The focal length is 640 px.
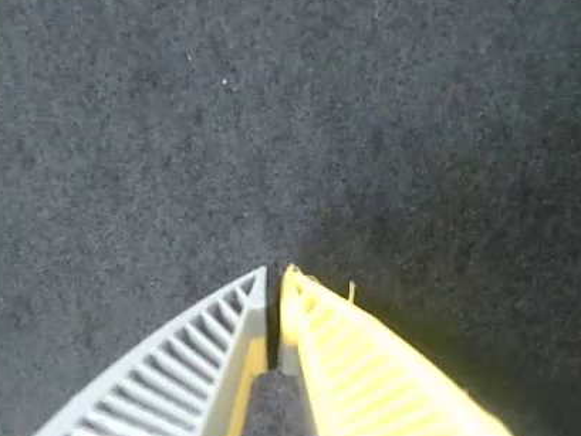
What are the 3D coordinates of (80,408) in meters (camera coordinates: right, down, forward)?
(-0.028, 0.026, 0.090)

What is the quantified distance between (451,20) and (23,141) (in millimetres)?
100

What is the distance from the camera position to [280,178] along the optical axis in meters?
0.14

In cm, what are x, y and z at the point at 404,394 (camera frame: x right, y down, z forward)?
(1.6, 2.5, 9.3)

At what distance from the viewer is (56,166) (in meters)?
0.15

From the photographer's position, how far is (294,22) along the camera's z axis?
5.23 inches

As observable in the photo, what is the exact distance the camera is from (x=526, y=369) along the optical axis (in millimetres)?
123

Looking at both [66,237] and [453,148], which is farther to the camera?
[66,237]

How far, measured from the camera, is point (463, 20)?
123 mm

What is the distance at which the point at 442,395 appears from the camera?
9.1 centimetres

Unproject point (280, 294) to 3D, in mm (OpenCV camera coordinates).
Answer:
(-2, 16, 135)

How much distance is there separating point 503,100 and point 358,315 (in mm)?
50

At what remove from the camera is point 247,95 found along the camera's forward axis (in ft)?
0.45

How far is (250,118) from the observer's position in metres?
0.14

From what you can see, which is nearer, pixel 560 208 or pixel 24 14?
pixel 560 208

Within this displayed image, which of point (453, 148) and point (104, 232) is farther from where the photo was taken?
point (104, 232)

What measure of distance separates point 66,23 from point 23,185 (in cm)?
3.9

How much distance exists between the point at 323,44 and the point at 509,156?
43 millimetres

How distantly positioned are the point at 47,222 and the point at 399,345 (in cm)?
9.0

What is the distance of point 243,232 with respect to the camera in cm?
13.8

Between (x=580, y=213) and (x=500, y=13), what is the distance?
41mm
